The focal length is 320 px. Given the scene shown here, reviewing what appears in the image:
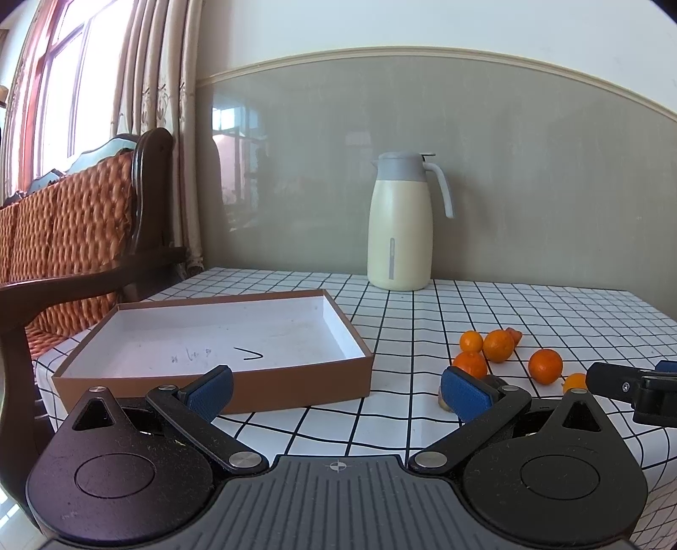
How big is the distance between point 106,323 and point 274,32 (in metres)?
0.828

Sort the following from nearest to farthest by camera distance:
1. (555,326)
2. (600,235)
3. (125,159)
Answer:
1. (555,326)
2. (600,235)
3. (125,159)

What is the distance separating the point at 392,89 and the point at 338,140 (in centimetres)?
18.4

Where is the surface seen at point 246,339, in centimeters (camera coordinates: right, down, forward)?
(-12.4, 6.3, 41.1)

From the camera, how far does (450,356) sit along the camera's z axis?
37.3 cm

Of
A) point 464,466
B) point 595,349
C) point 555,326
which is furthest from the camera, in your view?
point 555,326

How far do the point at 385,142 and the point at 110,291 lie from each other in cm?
68.6

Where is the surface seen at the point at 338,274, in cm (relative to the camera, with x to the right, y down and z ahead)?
(0.0, -4.2, 73.2)

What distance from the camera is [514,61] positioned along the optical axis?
0.529 metres

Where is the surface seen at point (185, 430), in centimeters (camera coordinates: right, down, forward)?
(-3.9, 3.5, 6.8)

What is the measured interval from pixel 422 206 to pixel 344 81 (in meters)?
0.381

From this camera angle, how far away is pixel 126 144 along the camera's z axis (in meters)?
0.681

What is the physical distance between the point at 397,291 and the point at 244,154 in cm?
52.8

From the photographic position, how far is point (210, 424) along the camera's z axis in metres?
0.073

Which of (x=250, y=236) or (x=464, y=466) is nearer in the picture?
(x=464, y=466)

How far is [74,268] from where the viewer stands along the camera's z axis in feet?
2.249

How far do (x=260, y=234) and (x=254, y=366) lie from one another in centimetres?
52.1

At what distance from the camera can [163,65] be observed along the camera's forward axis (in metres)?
0.636

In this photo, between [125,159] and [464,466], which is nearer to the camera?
[464,466]

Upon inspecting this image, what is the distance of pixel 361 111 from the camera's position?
658 mm

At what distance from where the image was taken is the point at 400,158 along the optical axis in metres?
0.552

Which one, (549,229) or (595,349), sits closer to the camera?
(595,349)

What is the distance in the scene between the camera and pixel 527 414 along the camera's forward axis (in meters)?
0.079
